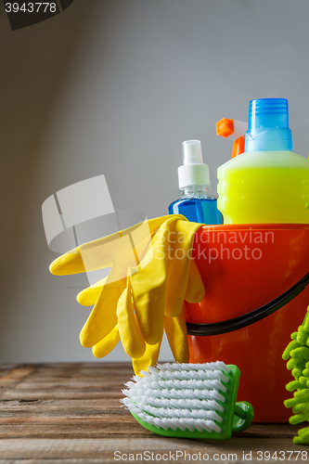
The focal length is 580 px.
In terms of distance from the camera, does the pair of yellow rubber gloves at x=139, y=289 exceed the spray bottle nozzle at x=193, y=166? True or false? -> false
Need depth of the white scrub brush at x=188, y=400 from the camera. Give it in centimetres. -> 61.1 centimetres
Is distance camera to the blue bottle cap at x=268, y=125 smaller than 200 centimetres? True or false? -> true
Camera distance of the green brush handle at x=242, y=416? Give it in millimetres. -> 623 millimetres
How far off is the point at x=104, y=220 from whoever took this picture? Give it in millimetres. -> 796 millimetres
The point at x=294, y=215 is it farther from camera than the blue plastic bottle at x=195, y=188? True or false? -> false
